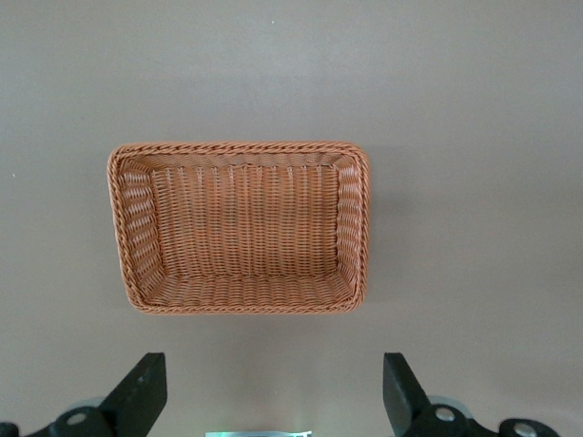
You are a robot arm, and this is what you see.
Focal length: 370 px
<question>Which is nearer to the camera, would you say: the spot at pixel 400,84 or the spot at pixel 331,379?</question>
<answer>The spot at pixel 400,84.</answer>
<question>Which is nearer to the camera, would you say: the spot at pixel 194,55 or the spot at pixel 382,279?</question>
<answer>The spot at pixel 194,55.</answer>
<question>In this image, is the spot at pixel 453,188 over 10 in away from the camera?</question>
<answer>Yes.</answer>
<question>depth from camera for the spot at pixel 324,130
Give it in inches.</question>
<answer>About 20.8 in.</answer>
